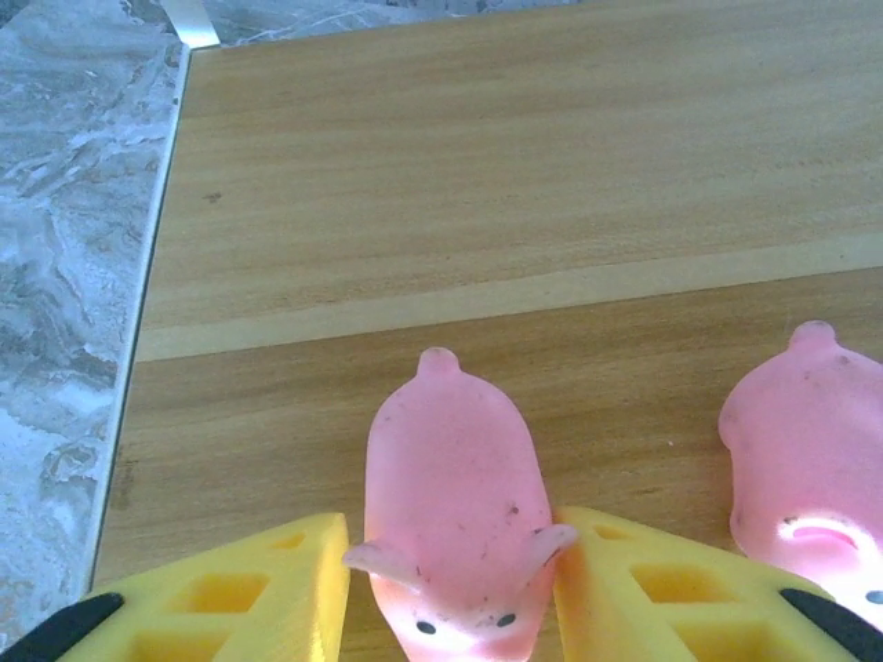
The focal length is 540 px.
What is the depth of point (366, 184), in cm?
14.6
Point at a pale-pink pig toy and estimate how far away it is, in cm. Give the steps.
Pixel: (461, 545)
Edge pixels: (365, 492), (575, 534)
Size in pixels = √((575 − 365)² + (534 − 492)²) = 214 px
True size ≈ 3.1 cm
Distance from the camera = focal length × true size ÷ size in pixels = 540 × 3.1 ÷ 214 = 7.8 cm
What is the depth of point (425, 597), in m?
0.071
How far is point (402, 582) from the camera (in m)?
0.071
